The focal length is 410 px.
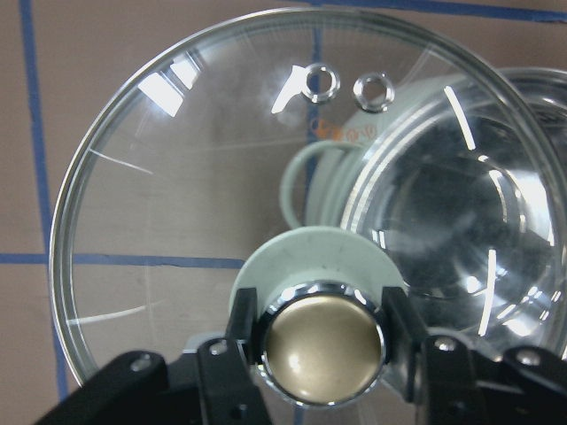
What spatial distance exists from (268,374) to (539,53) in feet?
1.248

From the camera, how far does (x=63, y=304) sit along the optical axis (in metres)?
0.186

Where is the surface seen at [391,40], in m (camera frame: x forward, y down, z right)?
(0.181, -0.075, 0.044)

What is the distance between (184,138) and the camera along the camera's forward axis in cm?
33.5

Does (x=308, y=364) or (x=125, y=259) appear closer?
(x=308, y=364)

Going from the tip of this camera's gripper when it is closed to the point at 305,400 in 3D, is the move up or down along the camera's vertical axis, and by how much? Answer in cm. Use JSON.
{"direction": "down", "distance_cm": 2.2}

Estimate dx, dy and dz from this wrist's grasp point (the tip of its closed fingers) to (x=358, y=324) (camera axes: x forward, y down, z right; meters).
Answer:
(-0.028, -0.003, 0.010)

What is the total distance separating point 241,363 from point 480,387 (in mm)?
55

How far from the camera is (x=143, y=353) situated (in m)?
0.108

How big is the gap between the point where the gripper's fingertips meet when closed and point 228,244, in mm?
256

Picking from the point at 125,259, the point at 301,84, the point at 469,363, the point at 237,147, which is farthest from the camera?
the point at 125,259

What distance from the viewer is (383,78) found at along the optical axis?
205 millimetres

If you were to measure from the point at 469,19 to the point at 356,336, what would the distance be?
0.333 meters

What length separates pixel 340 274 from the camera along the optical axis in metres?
0.145

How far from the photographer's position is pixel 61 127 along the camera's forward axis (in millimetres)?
355

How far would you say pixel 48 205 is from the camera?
37.1 cm

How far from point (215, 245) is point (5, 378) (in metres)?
0.243

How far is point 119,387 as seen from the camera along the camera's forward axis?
9.5 cm

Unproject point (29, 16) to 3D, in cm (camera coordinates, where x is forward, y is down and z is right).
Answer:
(33.5, -15.8, -21.2)

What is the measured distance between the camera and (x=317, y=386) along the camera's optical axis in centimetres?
13.3

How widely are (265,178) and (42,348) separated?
27.3 cm

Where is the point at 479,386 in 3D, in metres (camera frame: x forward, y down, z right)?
(0.089, 0.038, 0.041)

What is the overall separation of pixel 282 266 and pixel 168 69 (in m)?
0.104

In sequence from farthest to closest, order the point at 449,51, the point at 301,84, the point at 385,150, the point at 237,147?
the point at 237,147, the point at 301,84, the point at 385,150, the point at 449,51

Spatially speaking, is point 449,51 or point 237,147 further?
point 237,147

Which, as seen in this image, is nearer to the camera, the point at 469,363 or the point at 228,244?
the point at 469,363

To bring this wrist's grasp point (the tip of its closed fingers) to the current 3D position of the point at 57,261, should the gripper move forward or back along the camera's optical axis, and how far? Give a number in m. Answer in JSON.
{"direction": "forward", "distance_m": 0.024}
